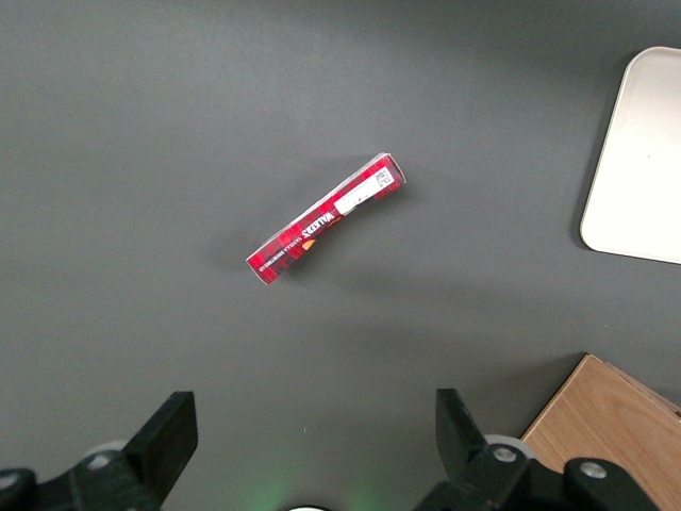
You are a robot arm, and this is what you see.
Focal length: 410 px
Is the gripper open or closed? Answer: The gripper is open, with its two black fingers wide apart.
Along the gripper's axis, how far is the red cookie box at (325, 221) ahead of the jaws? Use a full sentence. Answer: The axial distance from the jaws to the red cookie box at (325, 221) is 326 millimeters.
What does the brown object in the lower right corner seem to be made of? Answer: It seems to be made of wood, or something with a wood-grain finish.
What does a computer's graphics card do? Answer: It processes and produces the images that are shown on the screen.
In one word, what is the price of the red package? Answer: Unknown
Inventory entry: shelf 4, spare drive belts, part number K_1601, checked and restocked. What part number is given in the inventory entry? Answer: Part number K_1601
